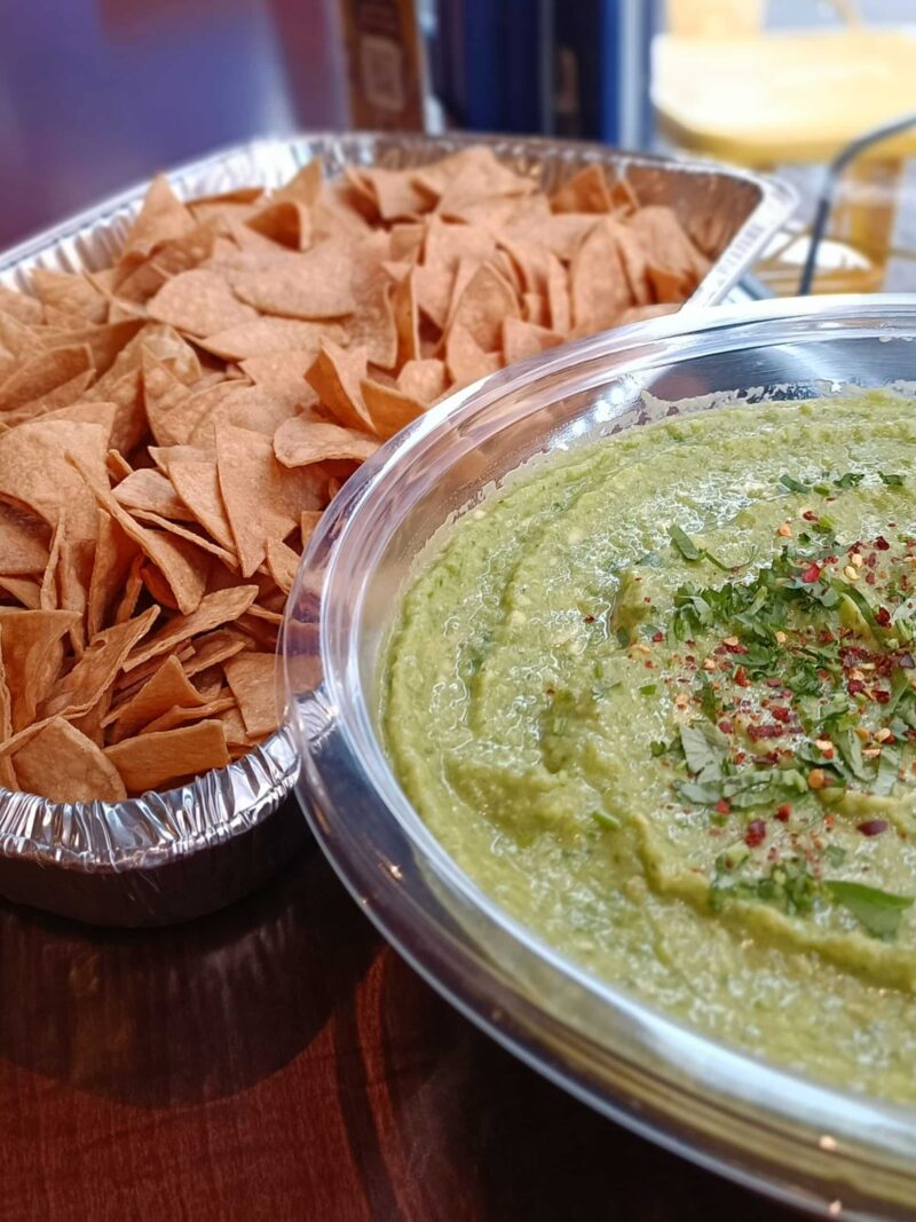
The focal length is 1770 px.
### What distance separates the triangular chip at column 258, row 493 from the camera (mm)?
609 mm

